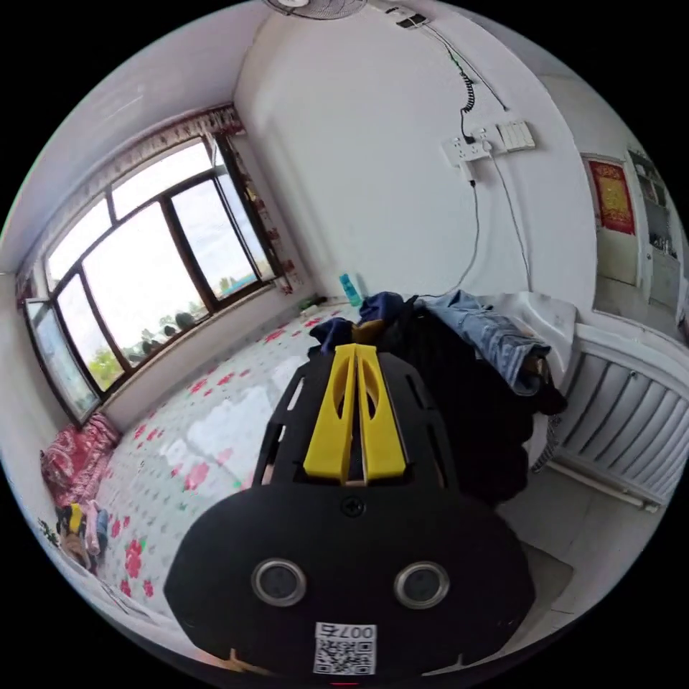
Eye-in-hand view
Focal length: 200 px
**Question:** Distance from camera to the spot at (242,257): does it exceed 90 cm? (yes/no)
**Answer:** Yes

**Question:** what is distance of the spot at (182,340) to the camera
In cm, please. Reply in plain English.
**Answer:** The spot at (182,340) sits 183.4 cm from the camera.

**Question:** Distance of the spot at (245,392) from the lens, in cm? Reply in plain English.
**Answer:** The spot at (245,392) has a depth from the camera of 140.8 cm.

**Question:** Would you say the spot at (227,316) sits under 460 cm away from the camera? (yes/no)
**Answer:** Yes

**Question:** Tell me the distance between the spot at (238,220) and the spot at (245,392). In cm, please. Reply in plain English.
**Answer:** The spot at (245,392) lies at a distance from the spot at (238,220) of about 178.6 cm.

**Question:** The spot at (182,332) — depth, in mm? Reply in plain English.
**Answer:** The estimated depth of the spot at (182,332) from the camera is 1949 mm.

